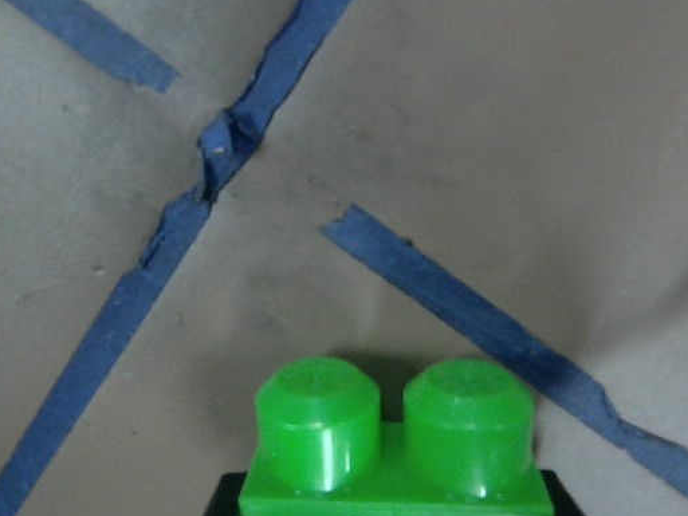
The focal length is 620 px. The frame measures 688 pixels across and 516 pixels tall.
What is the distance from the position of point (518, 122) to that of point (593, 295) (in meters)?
0.041

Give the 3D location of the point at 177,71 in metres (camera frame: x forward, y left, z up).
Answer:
(0.134, 0.035, 0.040)

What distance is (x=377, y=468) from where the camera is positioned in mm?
131

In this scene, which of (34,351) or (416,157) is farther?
(34,351)

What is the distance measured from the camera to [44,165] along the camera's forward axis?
0.472 feet

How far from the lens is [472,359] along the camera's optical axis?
0.139 m

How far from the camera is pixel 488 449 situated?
0.396ft

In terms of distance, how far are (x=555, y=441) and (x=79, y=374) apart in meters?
0.120

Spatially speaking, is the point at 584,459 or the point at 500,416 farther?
the point at 584,459

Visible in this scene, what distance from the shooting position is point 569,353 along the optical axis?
14.1 centimetres

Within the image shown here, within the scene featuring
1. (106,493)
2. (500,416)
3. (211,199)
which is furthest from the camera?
(106,493)

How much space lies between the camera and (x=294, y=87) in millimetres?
132

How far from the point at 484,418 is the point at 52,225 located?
108 millimetres

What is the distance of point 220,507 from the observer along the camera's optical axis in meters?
0.131

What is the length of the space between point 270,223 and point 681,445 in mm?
108

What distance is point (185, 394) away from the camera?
157mm

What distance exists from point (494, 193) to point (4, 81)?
110 millimetres

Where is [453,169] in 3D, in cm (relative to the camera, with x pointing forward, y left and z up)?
(13.2, -2.3, 1.9)

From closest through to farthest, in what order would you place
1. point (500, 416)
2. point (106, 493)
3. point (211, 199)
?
point (500, 416) → point (211, 199) → point (106, 493)

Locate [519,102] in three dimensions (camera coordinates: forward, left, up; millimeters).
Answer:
(127, -35, 31)

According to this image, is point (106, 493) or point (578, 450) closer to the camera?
point (578, 450)

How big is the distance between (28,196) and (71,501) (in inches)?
3.44

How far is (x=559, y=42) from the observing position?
12.2cm
